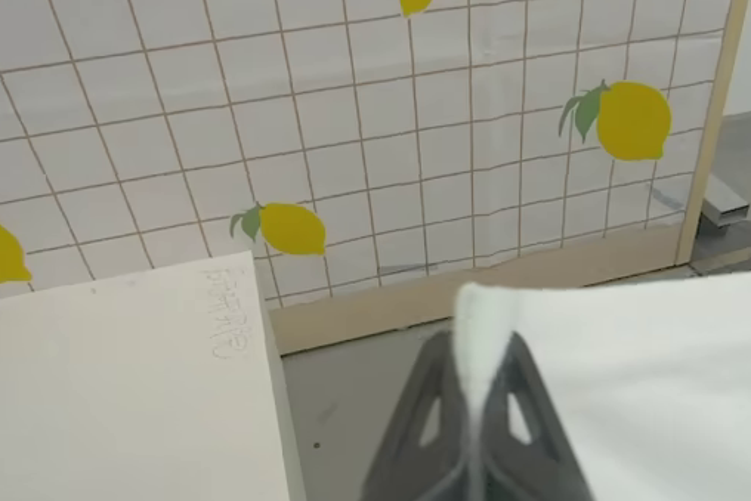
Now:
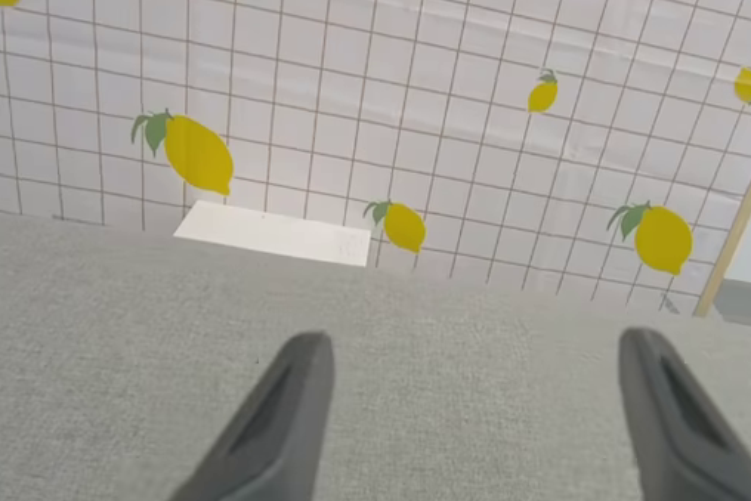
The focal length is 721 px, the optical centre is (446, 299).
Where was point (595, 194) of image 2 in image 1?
[530, 96]
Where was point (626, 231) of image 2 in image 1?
[584, 128]
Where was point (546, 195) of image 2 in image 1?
[467, 121]
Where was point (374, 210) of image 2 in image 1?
[243, 223]
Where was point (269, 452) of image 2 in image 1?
moved
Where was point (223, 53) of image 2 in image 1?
out of view
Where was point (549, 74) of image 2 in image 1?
out of view
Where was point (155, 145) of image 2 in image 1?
out of view
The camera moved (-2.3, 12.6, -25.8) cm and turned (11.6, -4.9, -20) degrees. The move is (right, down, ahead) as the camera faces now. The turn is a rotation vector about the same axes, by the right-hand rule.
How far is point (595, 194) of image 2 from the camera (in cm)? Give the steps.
Match in image 1: (530, 96)
Lens distortion: small
Corrected for the turn = (530, 96) rotated by (-11.6, 4.9, 20) degrees = (628, 293)
Parallax in y = 293 - 194 = 99 px
Pixels from centre = 293 - 299 = -6 px
Depth = (focal length × move down - pixels from centre × move ahead) / parallax = (721 × 12.6 - (-6) × (-25.8)) / 99 = (9084.6 - 154.8) / 99 = 8929.8 / 99 = 90.2 cm
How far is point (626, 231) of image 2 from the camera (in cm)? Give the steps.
Match in image 1: (584, 128)
Lens distortion: small
Corrected for the turn = (584, 128) rotated by (-11.6, 4.9, 20) degrees = (670, 340)
Parallax in y = 340 - 231 = 109 px
Pixels from centre = 340 - 299 = 41 px
Depth = (focal length × move down - pixels from centre × move ahead) / parallax = (721 × 12.6 - 41 × (-25.8)) / 109 = (9084.6 - (-1057.8)) / 109 = 10142.4 / 109 = 93.0 cm
